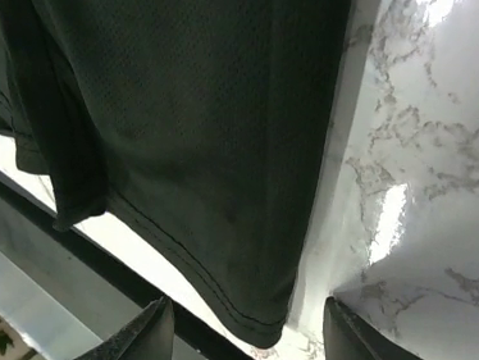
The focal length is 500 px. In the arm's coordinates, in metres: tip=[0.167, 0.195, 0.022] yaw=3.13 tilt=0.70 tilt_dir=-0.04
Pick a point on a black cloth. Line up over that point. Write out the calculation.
Black cloth: pixel (156, 68)
Going straight down, the gripper lands at: (263, 297)
Error right in the image ≈ -0.037 m
Error up in the image ≈ 0.061 m
Image right, in the arm's axes = (cos(yaw), sin(yaw)) = (cos(3.13), sin(3.13)) = (-1.000, 0.012)
Image up, in the arm's axes = (-sin(yaw), cos(yaw)) = (-0.012, -1.000)
Move = error right × image right + error up × image up = -0.037 × (-1.000, 0.012) + 0.061 × (-0.012, -1.000) = (0.036, -0.061) m
Goal = tip + move = (0.167, 0.195) + (0.036, -0.061) = (0.203, 0.134) m
Distance to move = √(0.036² + (-0.061)²) = 0.071 m
Already lined up (within 0.02 m)? 0.071 ≥ 0.02, so no
